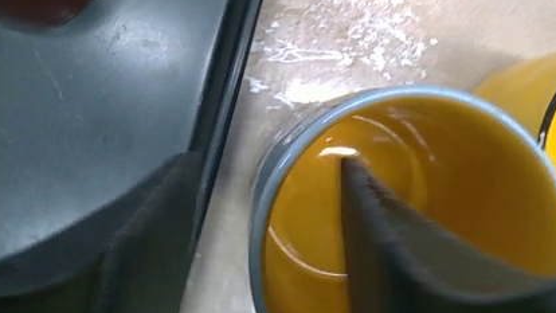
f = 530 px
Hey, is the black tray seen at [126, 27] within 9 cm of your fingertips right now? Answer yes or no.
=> No.
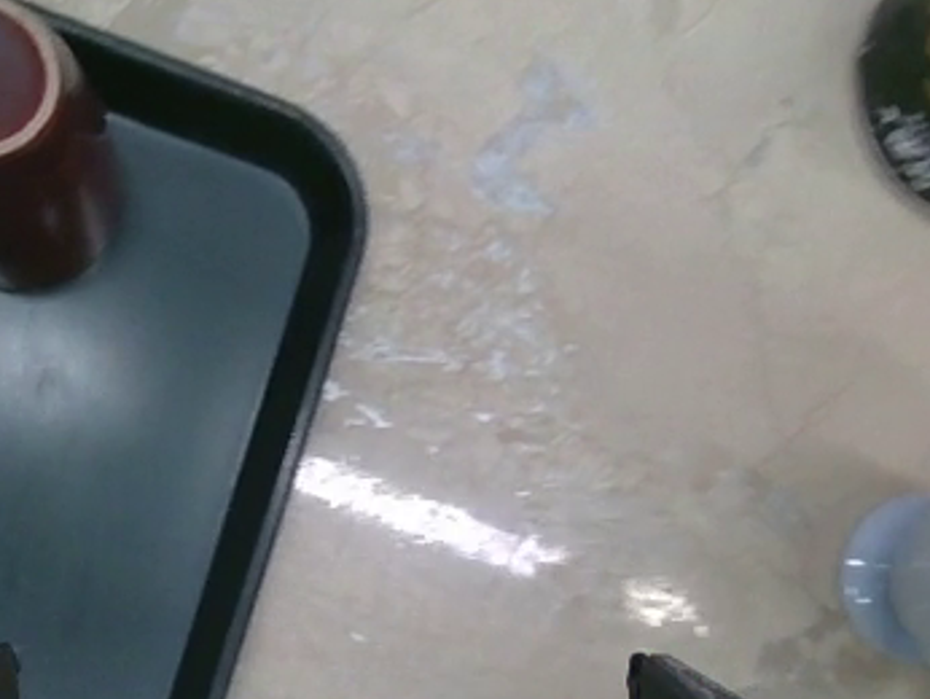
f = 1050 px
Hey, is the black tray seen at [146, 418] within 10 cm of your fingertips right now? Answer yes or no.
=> No.
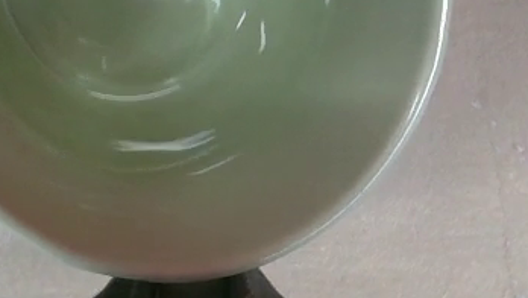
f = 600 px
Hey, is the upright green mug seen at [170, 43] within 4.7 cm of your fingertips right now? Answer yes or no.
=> No.
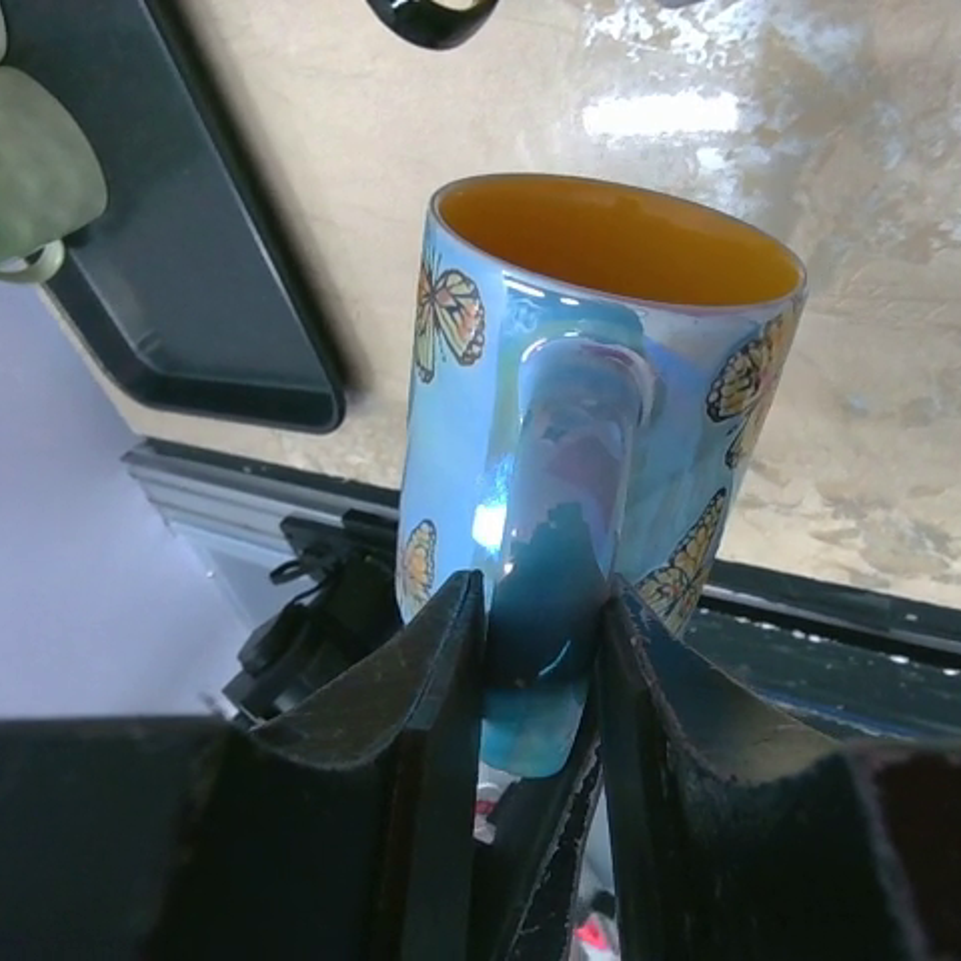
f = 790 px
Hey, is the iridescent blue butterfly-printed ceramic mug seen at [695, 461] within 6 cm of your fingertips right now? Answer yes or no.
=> Yes.
